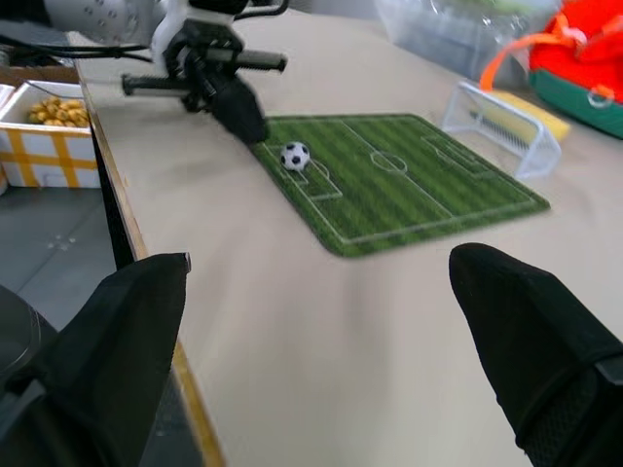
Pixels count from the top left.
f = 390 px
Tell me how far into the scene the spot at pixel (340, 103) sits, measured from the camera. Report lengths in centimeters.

about 44.2 cm

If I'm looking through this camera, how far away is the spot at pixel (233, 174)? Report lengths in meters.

about 0.290 m

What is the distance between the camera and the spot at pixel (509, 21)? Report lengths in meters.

about 0.605 m

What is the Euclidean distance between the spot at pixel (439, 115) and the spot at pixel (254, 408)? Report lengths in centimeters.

about 43.5 cm

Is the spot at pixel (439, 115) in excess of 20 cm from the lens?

yes

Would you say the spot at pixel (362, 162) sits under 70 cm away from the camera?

yes

